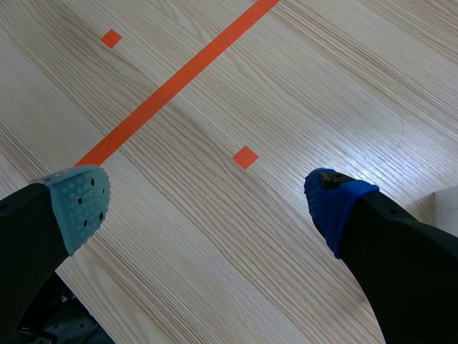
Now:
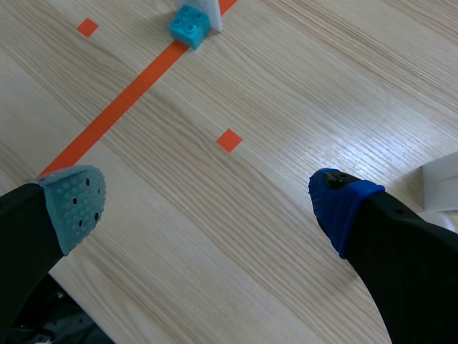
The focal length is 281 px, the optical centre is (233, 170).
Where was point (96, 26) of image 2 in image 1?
[120, 37]
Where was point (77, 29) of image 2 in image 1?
[101, 39]
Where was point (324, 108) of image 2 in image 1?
[340, 130]
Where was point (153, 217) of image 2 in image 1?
[167, 229]
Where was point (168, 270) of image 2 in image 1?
[180, 283]
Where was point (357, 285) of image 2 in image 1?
[366, 308]
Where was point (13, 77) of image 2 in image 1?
[36, 83]
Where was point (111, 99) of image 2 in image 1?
[131, 111]
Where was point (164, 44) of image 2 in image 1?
[185, 58]
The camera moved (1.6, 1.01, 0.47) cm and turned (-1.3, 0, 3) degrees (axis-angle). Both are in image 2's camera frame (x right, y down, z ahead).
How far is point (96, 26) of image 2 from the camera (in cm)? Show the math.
In image 1: (120, 37)
Lens distortion: small
Without the rotation = (120, 37) rotated by (1.3, 0, -3) degrees = (112, 35)
Parallax in x = 112 - 96 = 16 px
Pixels from centre = 112 - 233 = -121 px
Depth = (focal length * move right - pixels from centre * move ahead) / parallax = (281 * 1.6 - (-121) * 0.47) / 16 = (449.6 - (-56.87)) / 16 = 506.47 / 16 = 31.7 cm
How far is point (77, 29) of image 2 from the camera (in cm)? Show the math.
In image 1: (101, 39)
Lens distortion: small
Without the rotation = (101, 39) rotated by (1.3, 0, -3) degrees = (93, 38)
Parallax in x = 93 - 77 = 16 px
Pixels from centre = 93 - 233 = -140 px
Depth = (focal length * move right - pixels from centre * move ahead) / parallax = (281 * 1.6 - (-140) * 0.47) / 16 = (449.6 - (-65.8)) / 16 = 515.4 / 16 = 32.2 cm
